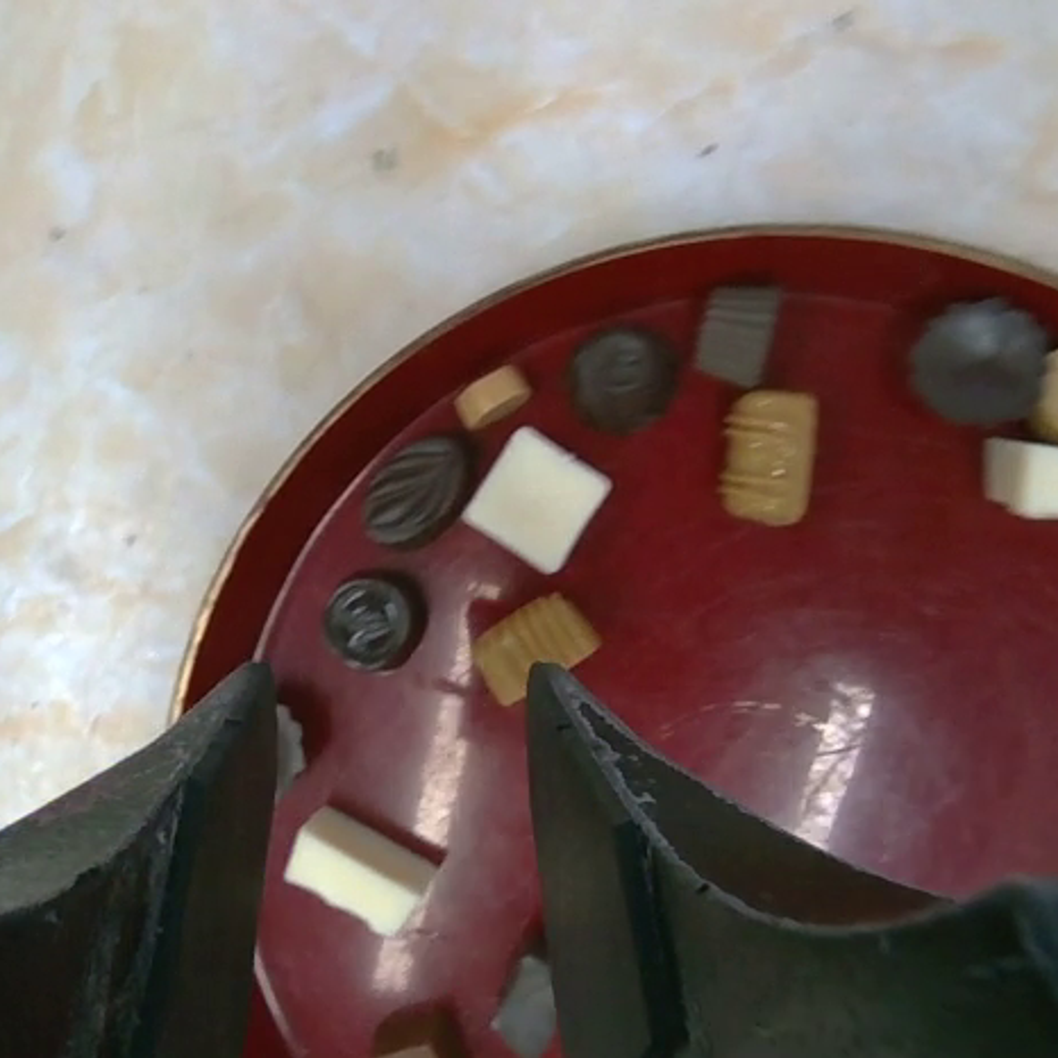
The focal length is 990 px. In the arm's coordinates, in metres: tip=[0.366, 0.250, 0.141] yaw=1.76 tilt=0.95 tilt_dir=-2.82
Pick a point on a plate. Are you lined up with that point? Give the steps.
Plate: at (907, 664)
Going straight down, the gripper lands at: (482, 659)
Offset right in the picture ≈ 0.107 m
Offset up in the picture ≈ -0.001 m
Picture right, in the arm's axes = (cos(yaw), sin(yaw)) = (cos(1.76), sin(1.76)) = (-0.188, 0.982)
Picture up, in the arm's axes = (-sin(yaw), cos(yaw)) = (-0.982, -0.188)
Move = offset right * picture right + offset up * picture up = 0.107 * (-0.188, 0.982) + (-0.001) * (-0.982, -0.188) = (-0.019, 0.105) m
New position = tip + move = (0.366, 0.250) + (-0.019, 0.105) = (0.347, 0.355) m
Distance to move = sqrt((-0.019)^2 + 0.105^2) = 0.107 m
Lined up (within 0.02 m)? 0.107 >= 0.02, so no
